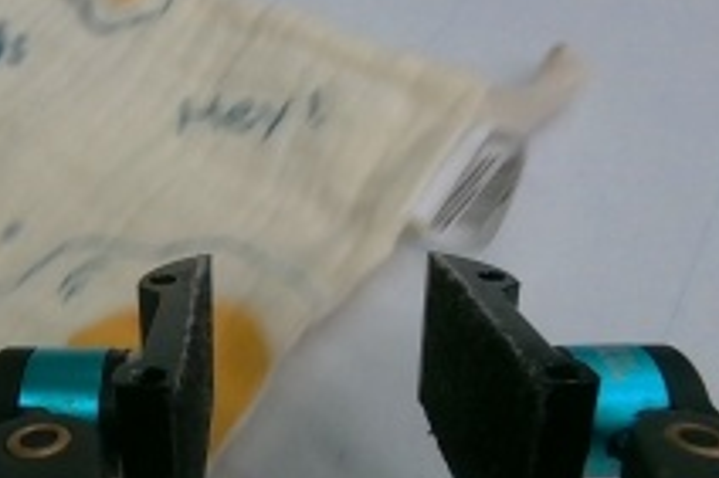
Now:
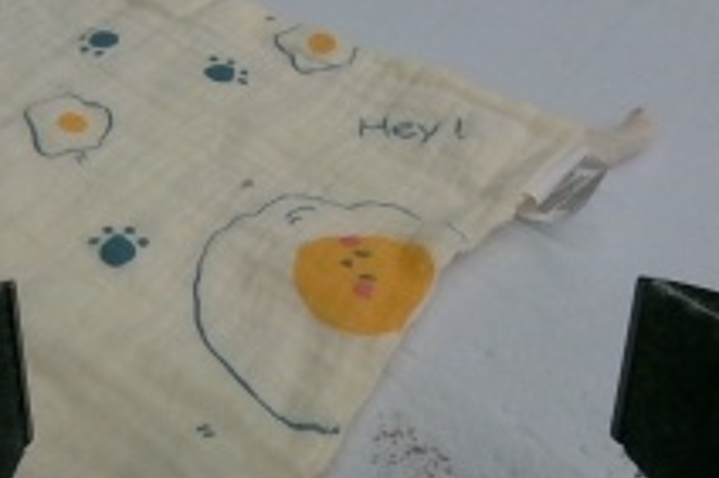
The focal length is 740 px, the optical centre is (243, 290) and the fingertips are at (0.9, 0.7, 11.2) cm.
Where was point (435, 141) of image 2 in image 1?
[284, 132]
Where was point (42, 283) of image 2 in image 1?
out of view
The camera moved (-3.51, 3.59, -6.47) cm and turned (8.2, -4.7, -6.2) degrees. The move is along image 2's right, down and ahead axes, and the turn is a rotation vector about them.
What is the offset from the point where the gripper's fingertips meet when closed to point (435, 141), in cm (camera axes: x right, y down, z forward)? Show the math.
In image 1: (284, 132)
Lens distortion: small
With the camera's turn undone = (284, 132) rotated by (-8.2, 4.7, 6.2) degrees = (355, 248)
Parallax in y = 248 - 141 = 107 px
Pixels from centre = 248 - 290 = -42 px
Depth = (focal length * move down - pixels from centre * move ahead) / parallax = (740 * 3.59 - (-42) * (-6.47)) / 107 = (2656.6 - 271.74) / 107 = 2384.86 / 107 = 22.3 cm
Right of the camera = (x - centre x) * depth / focal length = (435 - 243) * 22.3 / 740 = 5.8 cm
Down from the camera = (y - centre y) * depth / focal length = (141 - 290) * 22.3 / 740 = -4.5 cm
From the fingertips = (right, down, depth) - fingertips = (5.8, -4.5, 22.3) - (0.9, 0.7, 11.2) = (4.9, -5.2, 11.1) cm
Would the fingertips close on that exact spot? no
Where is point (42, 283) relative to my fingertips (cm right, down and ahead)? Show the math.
In image 1: out of view, so can't triangulate
Estimated depth ~ 19.1 cm
Right of the camera = (x - centre x) * depth / focal length = (42 - 243) * 19.1 / 740 = -5.2 cm
Down from the camera = (y - centre y) * depth / focal length = (283 - 290) * 19.1 / 740 = -0.2 cm
From the fingertips = (right, down, depth) - fingertips = (-5.2, -0.2, 19.1) - (0.9, 0.7, 11.2) = (-6.1, -0.9, 7.9) cm
Would the fingertips close on that exact spot? no
